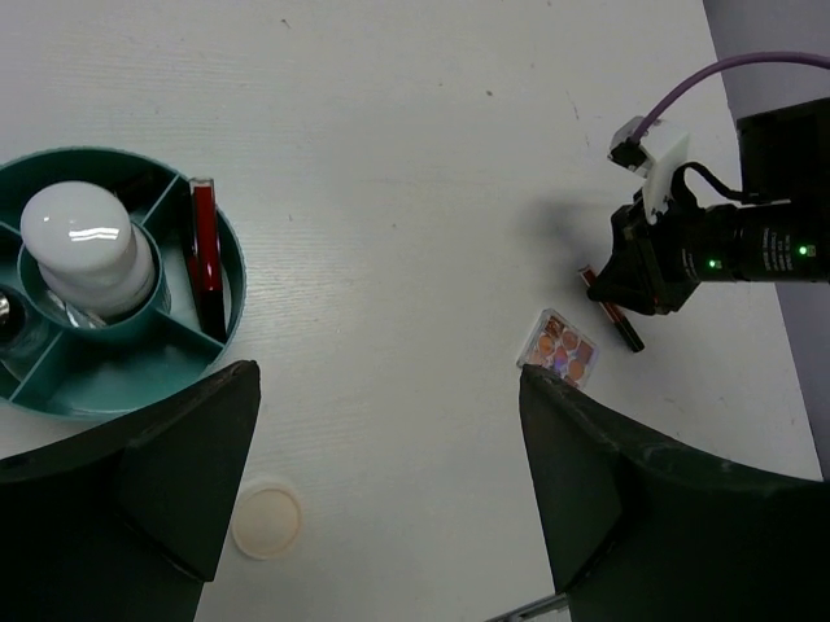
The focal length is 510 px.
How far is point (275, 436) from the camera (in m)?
0.38
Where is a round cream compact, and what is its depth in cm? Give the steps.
Location: (267, 518)
Opposite edges: (266, 482), (266, 559)
Size in the image = 559 - 482 = 77 px
Physical size ~ 5.1 cm
Distance = focal length * physical size / size in the image = 510 * 5.1 / 77 = 33.8 cm
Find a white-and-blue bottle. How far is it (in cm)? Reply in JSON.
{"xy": [81, 246], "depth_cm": 18.5}
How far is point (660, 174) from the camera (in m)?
0.39
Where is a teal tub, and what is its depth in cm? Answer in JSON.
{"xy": [91, 369], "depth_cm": 32.7}
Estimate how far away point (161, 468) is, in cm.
9.2
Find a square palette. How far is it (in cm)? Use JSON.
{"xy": [560, 350], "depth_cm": 49.0}
